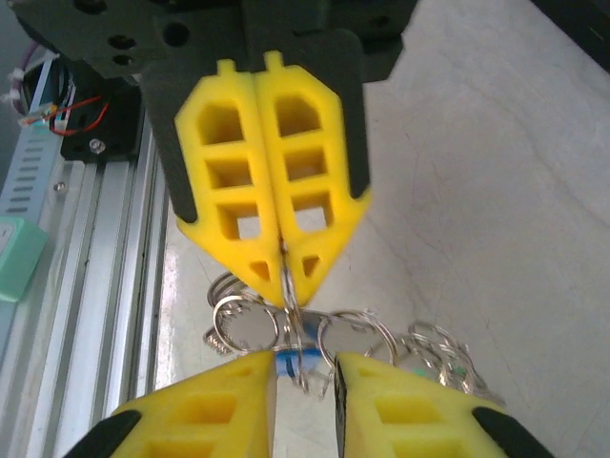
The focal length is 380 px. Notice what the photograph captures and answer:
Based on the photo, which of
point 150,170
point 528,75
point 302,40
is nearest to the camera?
point 302,40

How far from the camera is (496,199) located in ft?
1.11

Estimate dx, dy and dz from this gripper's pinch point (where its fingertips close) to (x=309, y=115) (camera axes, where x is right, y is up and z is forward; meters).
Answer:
(0.001, 0.064, 0.001)

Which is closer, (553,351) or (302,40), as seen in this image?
(302,40)

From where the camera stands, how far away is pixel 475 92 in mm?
396

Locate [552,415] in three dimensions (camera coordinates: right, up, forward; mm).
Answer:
(178, -131, 262)

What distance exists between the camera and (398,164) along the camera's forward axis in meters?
0.35

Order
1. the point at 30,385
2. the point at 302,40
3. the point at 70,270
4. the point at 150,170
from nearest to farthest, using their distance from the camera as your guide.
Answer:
the point at 302,40
the point at 30,385
the point at 70,270
the point at 150,170

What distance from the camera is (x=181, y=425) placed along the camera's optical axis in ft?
0.20

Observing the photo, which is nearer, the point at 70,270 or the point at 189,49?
the point at 189,49

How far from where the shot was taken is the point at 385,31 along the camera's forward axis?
4.60 inches

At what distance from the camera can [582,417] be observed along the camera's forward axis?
26.1cm

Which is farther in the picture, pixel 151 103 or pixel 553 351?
pixel 553 351

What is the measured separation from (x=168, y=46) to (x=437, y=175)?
307 mm

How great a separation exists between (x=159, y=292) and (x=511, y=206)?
313 mm

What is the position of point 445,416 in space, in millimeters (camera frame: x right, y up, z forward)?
(24, -31, 62)

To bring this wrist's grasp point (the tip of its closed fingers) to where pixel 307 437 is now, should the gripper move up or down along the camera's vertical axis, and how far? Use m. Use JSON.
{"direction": "down", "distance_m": 0.106}

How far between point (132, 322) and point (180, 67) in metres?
0.25

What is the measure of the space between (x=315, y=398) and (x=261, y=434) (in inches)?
8.43

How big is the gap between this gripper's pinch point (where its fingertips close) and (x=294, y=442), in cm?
19.4

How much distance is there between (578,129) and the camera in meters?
0.38

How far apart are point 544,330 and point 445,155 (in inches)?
6.84

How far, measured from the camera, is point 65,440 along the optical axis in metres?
0.25

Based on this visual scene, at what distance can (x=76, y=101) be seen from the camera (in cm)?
36.9

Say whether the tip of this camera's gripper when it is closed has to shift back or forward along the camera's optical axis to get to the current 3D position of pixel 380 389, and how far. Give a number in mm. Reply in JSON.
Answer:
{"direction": "back", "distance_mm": 22}

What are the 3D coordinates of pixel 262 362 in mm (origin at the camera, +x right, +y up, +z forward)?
(-8, -29, 83)

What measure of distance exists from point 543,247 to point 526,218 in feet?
0.10
